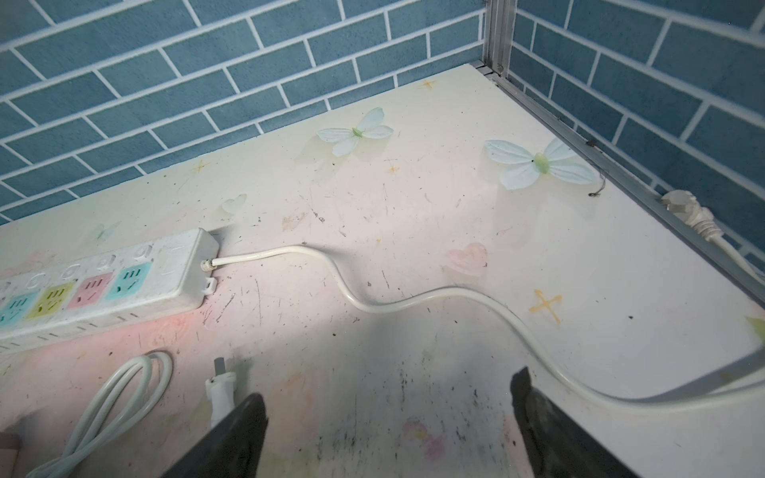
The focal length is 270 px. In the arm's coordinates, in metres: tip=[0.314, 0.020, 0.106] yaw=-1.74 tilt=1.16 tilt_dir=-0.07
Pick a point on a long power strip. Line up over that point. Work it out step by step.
Long power strip: pixel (104, 289)
Where the gripper would land: (421, 436)
Error right in the image ≈ -0.297 m
Error up in the image ≈ 0.112 m
Image right, in the arm's axes = (cos(yaw), sin(yaw)) = (cos(-1.74), sin(-1.74)) = (-0.168, -0.986)
Image up, in the arm's axes = (-sin(yaw), cos(yaw)) = (0.986, -0.168)
Move = error right × image right + error up × image up = -0.297 × (-0.168, -0.986) + 0.112 × (0.986, -0.168) = (0.160, 0.274) m
Target = tip + move = (0.314, 0.020) + (0.160, 0.274) = (0.474, 0.294) m
Distance to move = √(0.160² + 0.274²) = 0.317 m
Lined up to begin with (within 0.02 m)? 0.317 ≥ 0.02, so no
